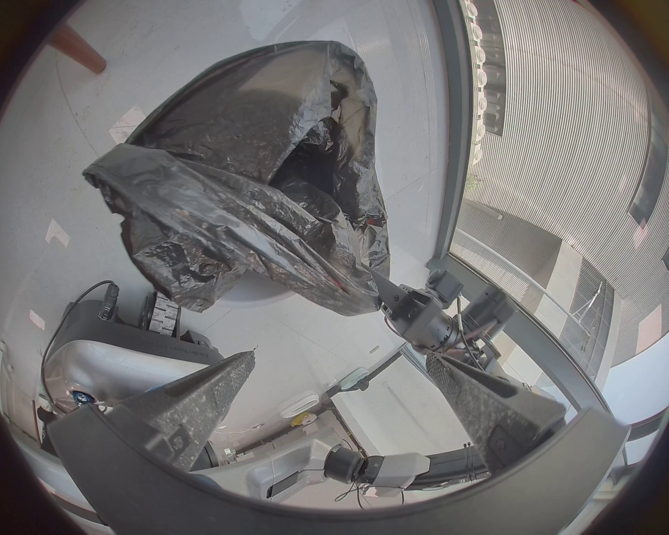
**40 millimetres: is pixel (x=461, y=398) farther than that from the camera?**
yes

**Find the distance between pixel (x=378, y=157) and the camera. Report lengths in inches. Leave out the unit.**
18.8

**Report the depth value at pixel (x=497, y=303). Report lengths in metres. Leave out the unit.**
0.162

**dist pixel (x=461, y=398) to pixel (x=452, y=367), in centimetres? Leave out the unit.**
1.5

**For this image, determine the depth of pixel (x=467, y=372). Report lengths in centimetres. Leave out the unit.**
6.1

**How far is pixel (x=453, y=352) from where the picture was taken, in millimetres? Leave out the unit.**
179

